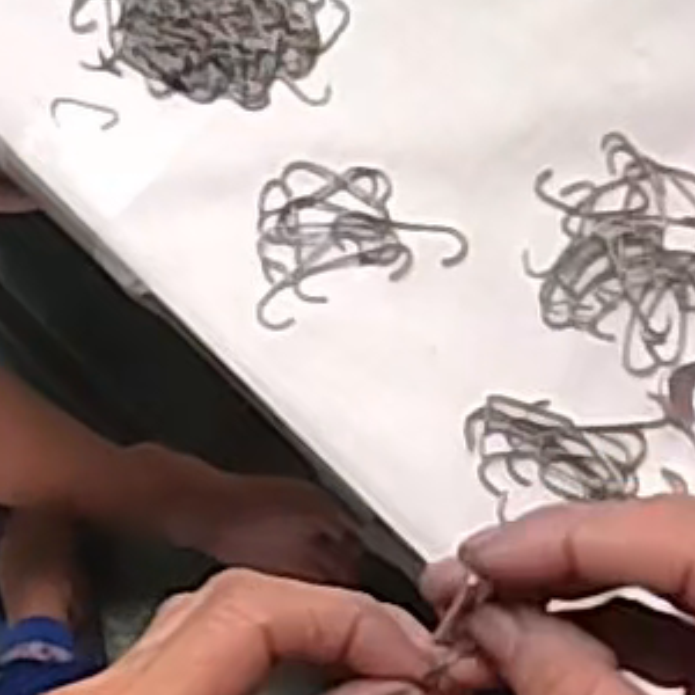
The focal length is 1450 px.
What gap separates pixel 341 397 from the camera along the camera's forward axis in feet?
1.578

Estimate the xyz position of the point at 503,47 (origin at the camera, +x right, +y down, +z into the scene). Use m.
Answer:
(0.056, -0.108, 0.525)

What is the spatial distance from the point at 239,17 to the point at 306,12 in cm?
2.5

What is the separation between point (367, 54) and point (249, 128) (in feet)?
0.171

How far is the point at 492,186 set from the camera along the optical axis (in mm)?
506

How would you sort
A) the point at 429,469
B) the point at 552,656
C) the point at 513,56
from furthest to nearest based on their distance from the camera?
the point at 513,56 > the point at 429,469 > the point at 552,656

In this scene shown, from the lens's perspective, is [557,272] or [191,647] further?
[557,272]

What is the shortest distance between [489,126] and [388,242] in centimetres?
5.9

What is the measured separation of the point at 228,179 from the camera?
504mm

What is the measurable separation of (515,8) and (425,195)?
0.083 metres

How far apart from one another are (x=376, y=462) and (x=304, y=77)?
5.60 inches

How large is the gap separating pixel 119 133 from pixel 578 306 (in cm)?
17.1

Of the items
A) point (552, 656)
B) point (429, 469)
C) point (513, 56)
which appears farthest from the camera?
point (513, 56)

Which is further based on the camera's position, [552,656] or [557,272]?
[557,272]

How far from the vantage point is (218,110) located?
512 mm

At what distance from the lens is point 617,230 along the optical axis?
50.0 cm

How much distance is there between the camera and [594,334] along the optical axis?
48.9cm

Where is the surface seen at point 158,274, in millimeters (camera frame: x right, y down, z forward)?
(-65, -25, 497)

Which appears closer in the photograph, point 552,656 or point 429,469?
point 552,656

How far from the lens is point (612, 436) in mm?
478

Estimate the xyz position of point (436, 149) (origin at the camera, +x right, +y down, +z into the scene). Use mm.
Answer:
(31, -70, 510)

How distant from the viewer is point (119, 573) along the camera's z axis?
1214mm

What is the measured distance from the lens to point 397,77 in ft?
1.706
